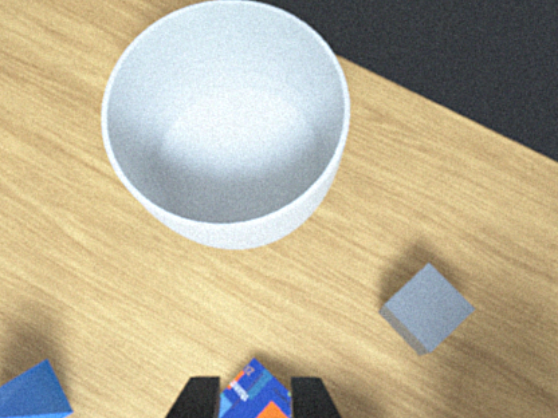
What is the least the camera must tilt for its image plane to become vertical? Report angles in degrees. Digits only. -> 75
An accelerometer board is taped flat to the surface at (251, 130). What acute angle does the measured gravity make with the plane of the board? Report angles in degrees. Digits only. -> 90
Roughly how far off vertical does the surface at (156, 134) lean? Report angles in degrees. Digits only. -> 12
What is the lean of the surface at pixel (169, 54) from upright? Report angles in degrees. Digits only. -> 3
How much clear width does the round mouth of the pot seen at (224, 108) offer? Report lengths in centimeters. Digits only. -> 17.4
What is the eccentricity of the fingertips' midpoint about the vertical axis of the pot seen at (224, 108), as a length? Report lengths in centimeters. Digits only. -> 20.3
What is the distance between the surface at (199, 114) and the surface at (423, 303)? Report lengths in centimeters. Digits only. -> 26.4
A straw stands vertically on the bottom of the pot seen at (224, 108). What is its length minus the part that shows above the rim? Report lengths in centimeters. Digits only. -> 12.5
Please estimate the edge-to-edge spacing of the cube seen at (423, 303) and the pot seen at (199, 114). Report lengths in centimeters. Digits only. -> 9.0
